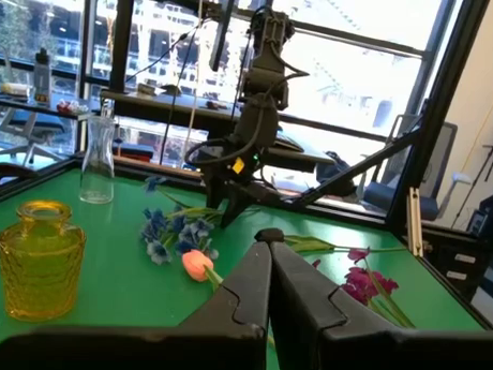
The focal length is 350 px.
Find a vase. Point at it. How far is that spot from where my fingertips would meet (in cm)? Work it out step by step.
Where the fingertips would meet: pixel (270, 257), depth: about 11.0 cm
Vase: pixel (40, 245), depth: about 30.1 cm
Forward = object depth - fingertip depth = 30.1 - 11.0 = 19.1 cm
Right of the fingertips: about -18.3 cm
Down from the fingertips: about 2.3 cm
Straight-line distance = sqrt(forward^2 + right^2 + down^2) = sqrt(19.1^2 + (-18.3)^2 + 2.3^2) = 26.6 cm
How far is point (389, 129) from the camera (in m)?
3.631
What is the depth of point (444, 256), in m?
0.805
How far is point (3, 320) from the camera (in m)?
0.313
